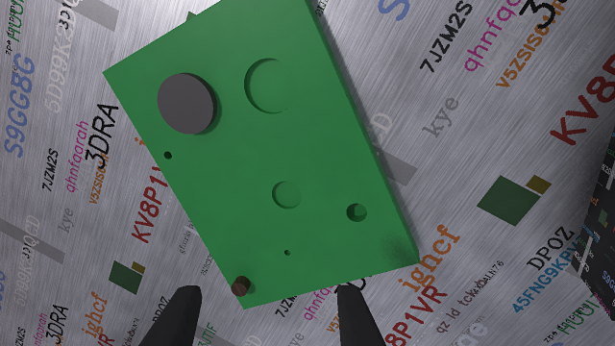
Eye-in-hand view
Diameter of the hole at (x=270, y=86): 0.032 meters
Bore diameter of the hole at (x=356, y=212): 0.013 meters
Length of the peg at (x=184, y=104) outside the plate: 0.006 meters
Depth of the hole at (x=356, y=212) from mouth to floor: 0.009 meters
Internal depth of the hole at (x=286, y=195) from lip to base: 0.003 meters
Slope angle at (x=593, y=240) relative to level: 90°
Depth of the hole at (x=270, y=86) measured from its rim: 0.004 meters
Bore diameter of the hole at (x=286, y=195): 0.020 meters
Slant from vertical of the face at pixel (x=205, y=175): 90°
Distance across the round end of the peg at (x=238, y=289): 0.012 meters
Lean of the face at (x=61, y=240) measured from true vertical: 90°
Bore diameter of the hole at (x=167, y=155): 0.006 meters
